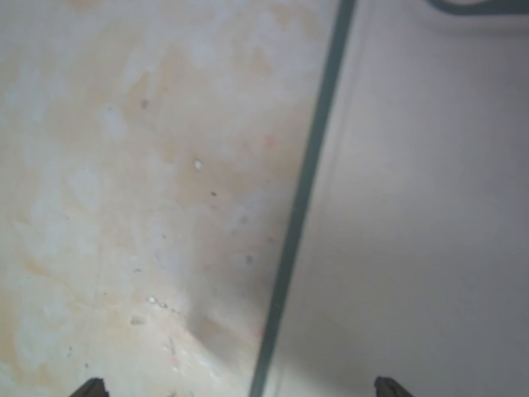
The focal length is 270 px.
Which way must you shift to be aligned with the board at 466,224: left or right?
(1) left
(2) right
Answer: (2) right
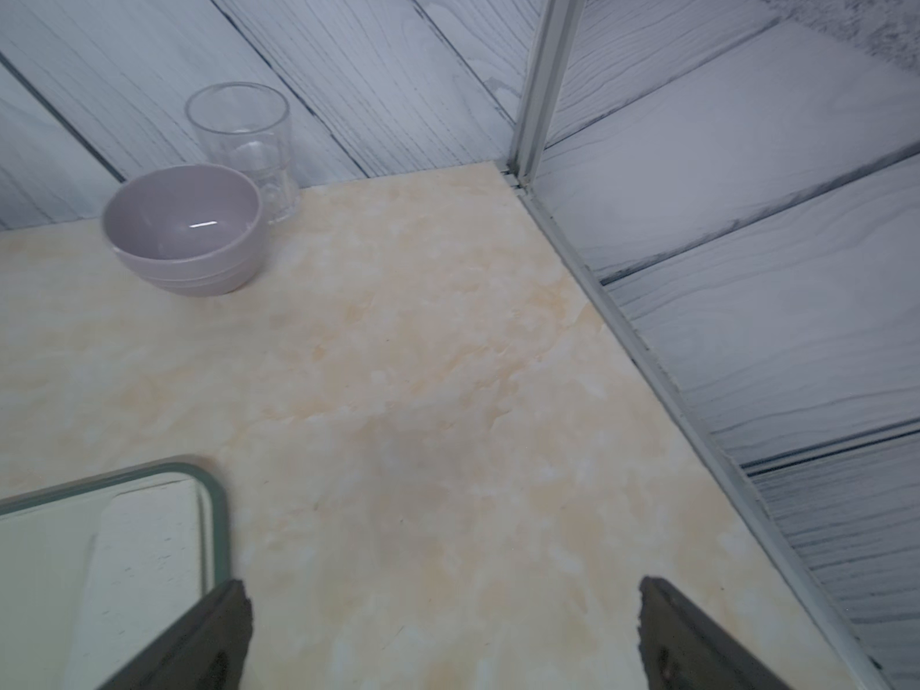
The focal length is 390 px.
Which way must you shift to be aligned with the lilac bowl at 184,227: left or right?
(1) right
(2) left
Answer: (2) left
